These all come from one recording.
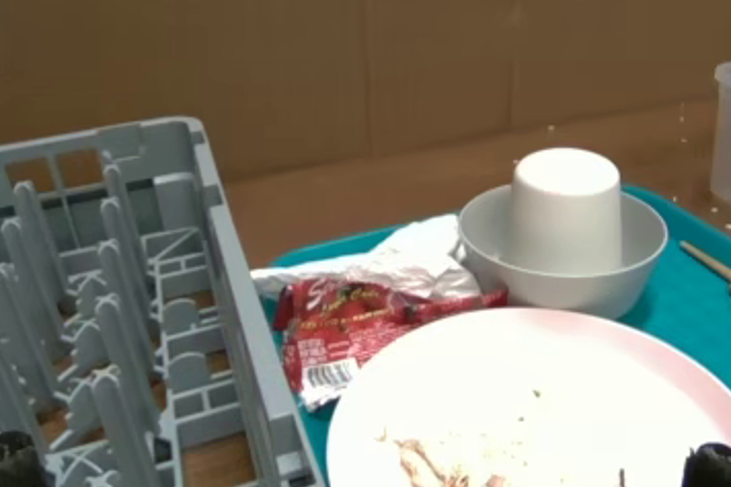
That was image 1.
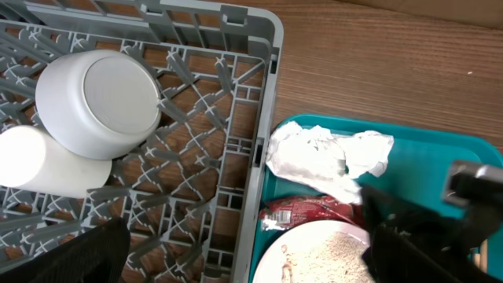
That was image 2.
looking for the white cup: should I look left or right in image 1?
Right
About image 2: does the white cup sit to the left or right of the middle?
Left
